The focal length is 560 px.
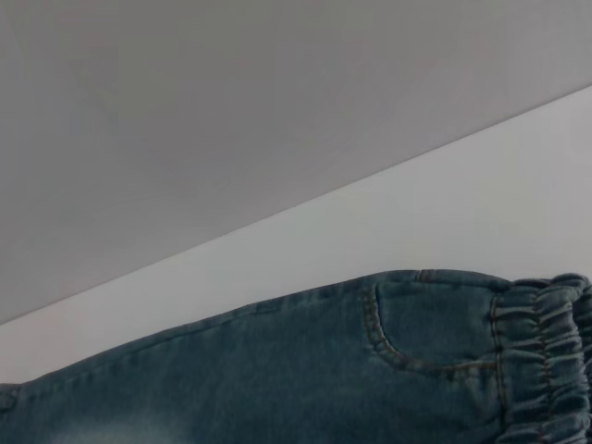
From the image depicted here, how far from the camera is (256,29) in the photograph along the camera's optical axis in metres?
0.37

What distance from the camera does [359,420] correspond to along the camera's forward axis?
1.071ft

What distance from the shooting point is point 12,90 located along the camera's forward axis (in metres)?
0.40

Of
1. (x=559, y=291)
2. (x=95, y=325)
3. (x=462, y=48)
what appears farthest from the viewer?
(x=95, y=325)

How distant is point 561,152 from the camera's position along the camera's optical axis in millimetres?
399

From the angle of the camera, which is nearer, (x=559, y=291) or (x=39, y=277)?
(x=559, y=291)

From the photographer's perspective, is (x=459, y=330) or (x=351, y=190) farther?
(x=351, y=190)

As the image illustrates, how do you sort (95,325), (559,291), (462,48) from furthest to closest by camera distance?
(95,325) → (462,48) → (559,291)

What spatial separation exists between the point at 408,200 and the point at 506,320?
0.489 ft

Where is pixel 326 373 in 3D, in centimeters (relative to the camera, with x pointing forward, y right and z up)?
(36.0, 1.5, -9.6)

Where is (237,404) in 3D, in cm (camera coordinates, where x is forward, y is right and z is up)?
(38.0, -4.4, -12.2)

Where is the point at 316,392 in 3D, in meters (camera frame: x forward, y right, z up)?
(0.354, 0.009, -0.107)

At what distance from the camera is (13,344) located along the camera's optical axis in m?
0.59

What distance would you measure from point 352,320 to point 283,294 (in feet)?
0.26

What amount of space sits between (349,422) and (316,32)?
249 millimetres

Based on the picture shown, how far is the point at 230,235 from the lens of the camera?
0.52 metres

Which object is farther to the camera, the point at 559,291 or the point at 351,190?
the point at 351,190

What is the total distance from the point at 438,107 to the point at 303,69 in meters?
0.11

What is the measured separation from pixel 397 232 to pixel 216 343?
161mm

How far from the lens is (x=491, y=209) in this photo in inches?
15.42

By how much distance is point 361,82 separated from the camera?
0.41 meters

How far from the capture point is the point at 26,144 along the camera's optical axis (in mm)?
439

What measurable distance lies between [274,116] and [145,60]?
0.10 meters
